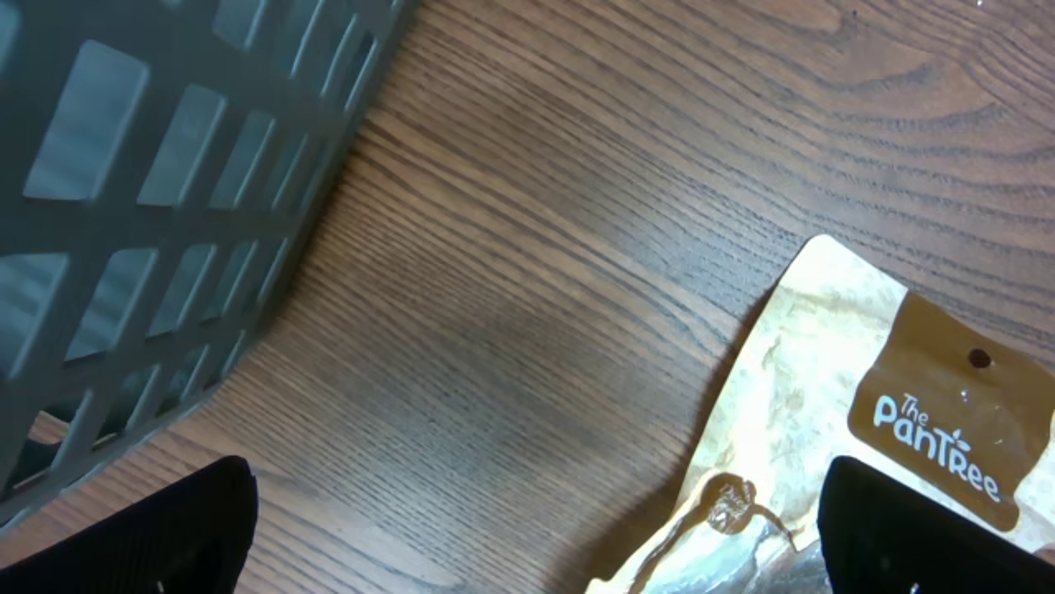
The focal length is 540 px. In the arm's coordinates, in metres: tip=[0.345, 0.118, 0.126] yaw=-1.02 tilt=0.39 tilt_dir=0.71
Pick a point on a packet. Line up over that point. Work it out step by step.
Packet: at (866, 380)
Spot straight below the gripper: (547, 357)
Gap right in the picture ~ 0.121 m
Gap up in the picture ~ -0.002 m
Picture right, in the arm's axes = (cos(yaw), sin(yaw)) = (cos(-1.02), sin(-1.02)) = (0.523, -0.852)
Picture up, in the arm's axes = (-sin(yaw), cos(yaw)) = (0.852, 0.523)
Move = gap right * picture right + gap up * picture up = 0.121 * (0.523, -0.852) + (-0.002) * (0.852, 0.523) = (0.062, -0.104) m
Goal = tip + move = (0.345, 0.118) + (0.062, -0.104) = (0.407, 0.014) m
Distance to move = sqrt(0.062**2 + (-0.104)**2) = 0.121 m
Lined up before the move (within 0.02 m)? 0.121 >= 0.02, so no
